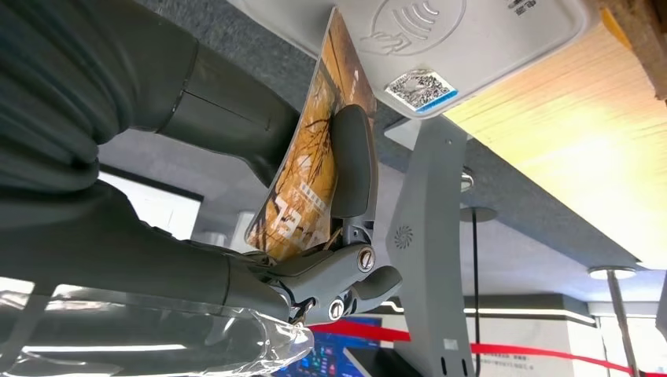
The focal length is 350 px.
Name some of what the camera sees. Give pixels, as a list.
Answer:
- card reader (448, 40)
- orange-brown printed card (309, 162)

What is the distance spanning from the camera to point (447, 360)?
45.82 inches

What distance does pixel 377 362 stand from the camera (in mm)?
1200
